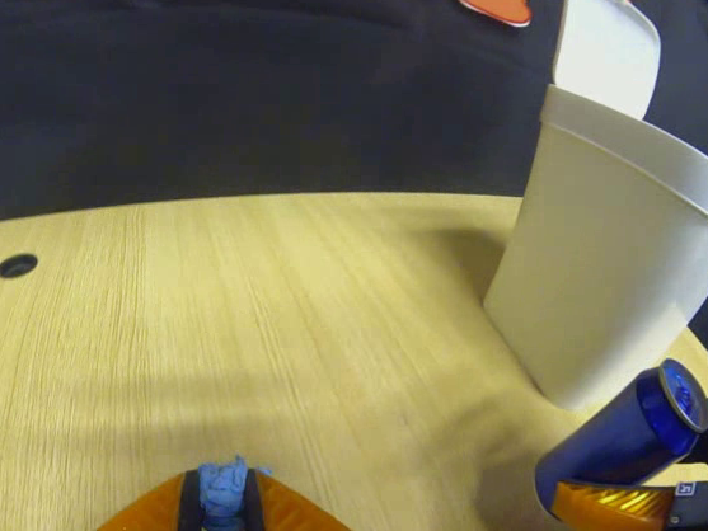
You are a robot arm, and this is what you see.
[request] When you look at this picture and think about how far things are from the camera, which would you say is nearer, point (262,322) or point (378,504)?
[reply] point (378,504)
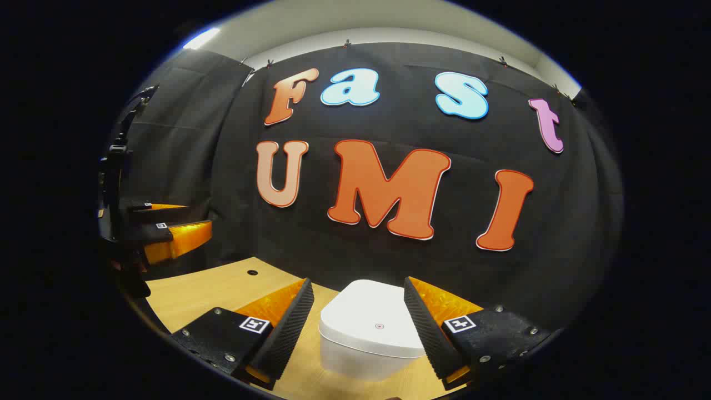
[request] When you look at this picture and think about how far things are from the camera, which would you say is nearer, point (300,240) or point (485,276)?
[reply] point (485,276)
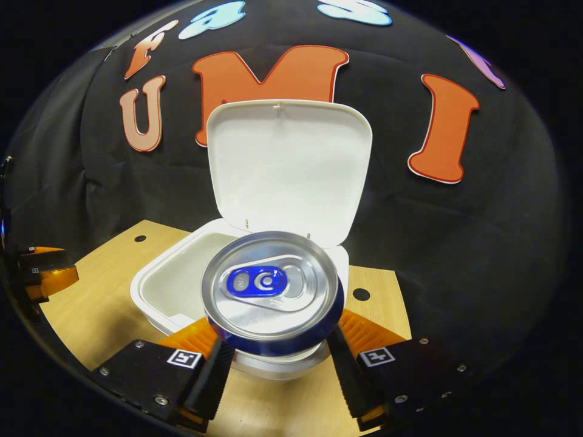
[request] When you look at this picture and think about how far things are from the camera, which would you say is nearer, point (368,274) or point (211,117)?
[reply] point (211,117)
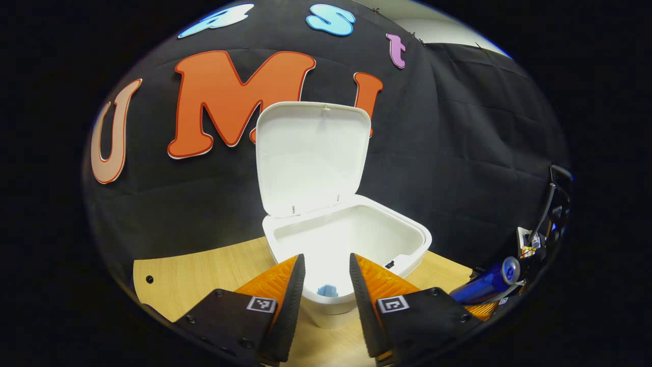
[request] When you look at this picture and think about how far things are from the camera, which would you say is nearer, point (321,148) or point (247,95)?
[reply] point (321,148)
